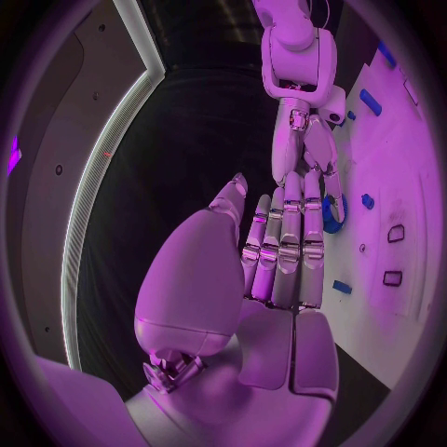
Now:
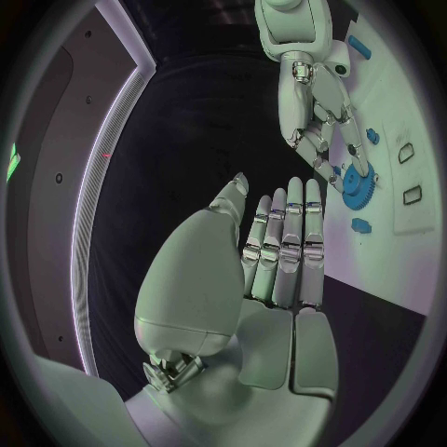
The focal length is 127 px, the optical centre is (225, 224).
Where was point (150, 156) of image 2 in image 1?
[150, 164]
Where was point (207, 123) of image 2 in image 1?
[209, 140]
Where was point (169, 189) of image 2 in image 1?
[167, 201]
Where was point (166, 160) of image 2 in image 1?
[166, 171]
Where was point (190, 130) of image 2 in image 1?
[192, 144]
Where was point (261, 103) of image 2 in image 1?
[264, 127]
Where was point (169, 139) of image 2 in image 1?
[171, 149]
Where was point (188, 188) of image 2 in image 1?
[185, 203]
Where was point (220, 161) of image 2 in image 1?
[218, 181]
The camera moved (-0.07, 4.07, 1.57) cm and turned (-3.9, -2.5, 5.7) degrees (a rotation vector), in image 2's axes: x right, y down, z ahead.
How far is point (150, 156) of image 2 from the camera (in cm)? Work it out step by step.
Match in image 1: (150, 164)
Lens distortion: too large to triangulate
Estimated depth ≈ 79.7 cm
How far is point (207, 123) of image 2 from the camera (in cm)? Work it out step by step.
Match in image 1: (209, 140)
Lens distortion: too large to triangulate
Estimated depth ≈ 71.5 cm
